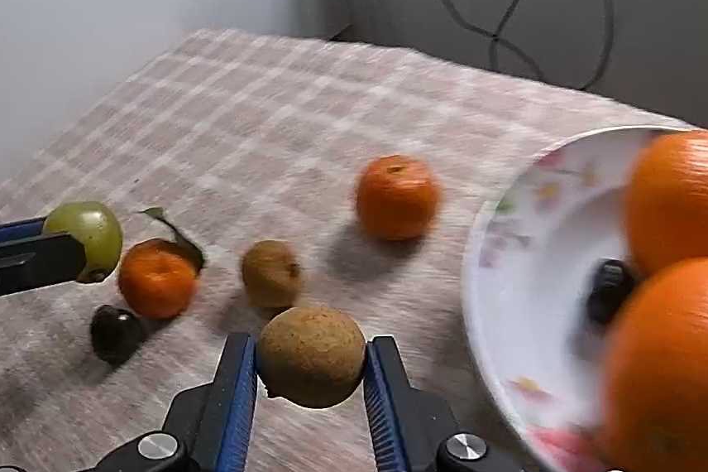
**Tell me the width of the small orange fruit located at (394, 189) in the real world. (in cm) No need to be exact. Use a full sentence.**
Side to side, the width of the small orange fruit located at (394, 189) is about 4 cm.

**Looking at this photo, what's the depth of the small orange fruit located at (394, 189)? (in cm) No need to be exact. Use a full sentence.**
Along the camera's viewing axis, the small orange fruit located at (394, 189) is 22 cm out.

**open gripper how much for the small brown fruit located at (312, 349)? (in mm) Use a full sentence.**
For the small brown fruit located at (312, 349), the width is 24 mm.

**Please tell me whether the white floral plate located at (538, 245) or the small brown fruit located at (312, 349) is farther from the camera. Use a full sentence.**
When the white floral plate located at (538, 245) and the small brown fruit located at (312, 349) are compared by camera distance, the farther is the white floral plate.

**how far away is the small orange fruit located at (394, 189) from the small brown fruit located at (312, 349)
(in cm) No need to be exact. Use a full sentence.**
Measured point to point, the small brown fruit located at (312, 349) and the small orange fruit located at (394, 189) are 12 cm apart.

